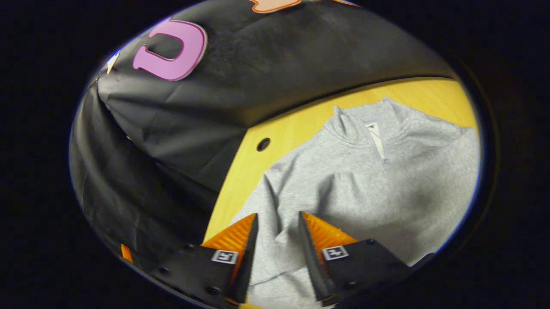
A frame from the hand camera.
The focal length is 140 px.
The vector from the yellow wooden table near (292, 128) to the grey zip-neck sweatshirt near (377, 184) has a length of 28cm.
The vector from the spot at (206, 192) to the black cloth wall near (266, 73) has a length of 78cm.
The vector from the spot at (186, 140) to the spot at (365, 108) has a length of 61cm.
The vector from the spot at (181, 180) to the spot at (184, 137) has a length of 34cm.
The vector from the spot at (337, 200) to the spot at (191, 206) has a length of 86cm.
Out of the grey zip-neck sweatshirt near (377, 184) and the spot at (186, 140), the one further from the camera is the spot at (186, 140).
